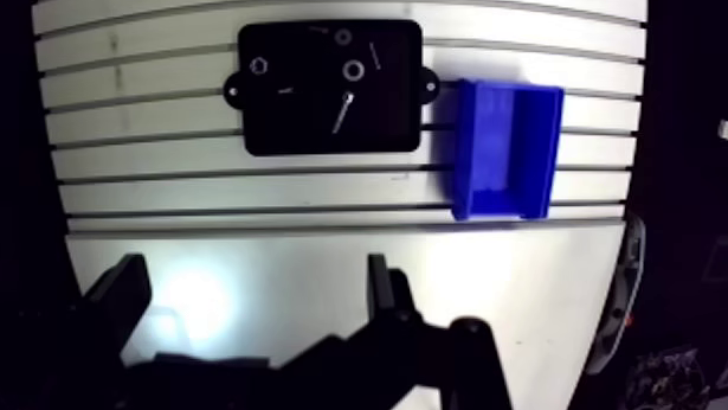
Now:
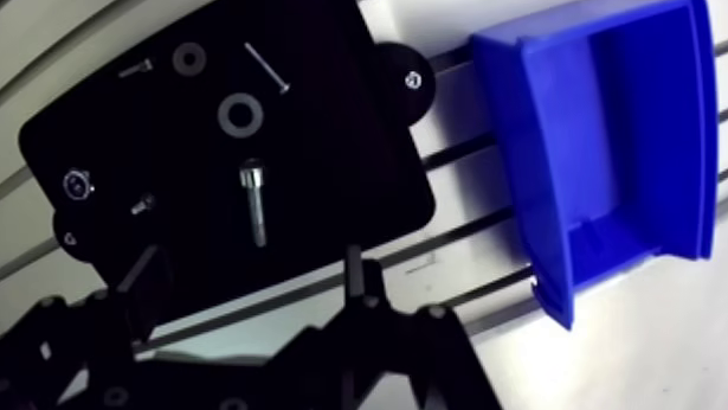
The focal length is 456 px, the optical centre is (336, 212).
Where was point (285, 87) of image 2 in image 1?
[378, 67]
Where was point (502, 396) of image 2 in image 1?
[415, 283]
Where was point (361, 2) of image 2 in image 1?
[423, 46]
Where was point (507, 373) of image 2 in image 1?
[423, 266]
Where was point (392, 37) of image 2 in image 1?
[429, 66]
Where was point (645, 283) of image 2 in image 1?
[514, 243]
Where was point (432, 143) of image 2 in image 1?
[427, 118]
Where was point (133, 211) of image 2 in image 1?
[279, 91]
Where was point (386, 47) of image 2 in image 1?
[424, 69]
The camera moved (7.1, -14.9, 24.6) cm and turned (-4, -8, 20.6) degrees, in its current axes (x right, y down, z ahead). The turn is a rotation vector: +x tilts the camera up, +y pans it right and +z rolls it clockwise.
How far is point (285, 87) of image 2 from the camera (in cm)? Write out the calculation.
Same point in image 1: (378, 67)
Lens distortion: small
With the camera's turn undone = (378, 67) rotated by (4, 8, -20.6) degrees = (382, 12)
Parallax in x = 382 - 285 = 97 px
Pixels from centre = 382 - 336 = 46 px
Depth = (focal length * move right - pixels from centre * move ahead) / parallax = (456 * 7.1 - 46 * 24.6) / 97 = (3237.6 - 1131.6) / 97 = 2106 / 97 = 21.7 cm
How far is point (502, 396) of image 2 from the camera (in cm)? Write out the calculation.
Same point in image 1: (415, 283)
Lens distortion: too large to triangulate
Depth: about 32.1 cm
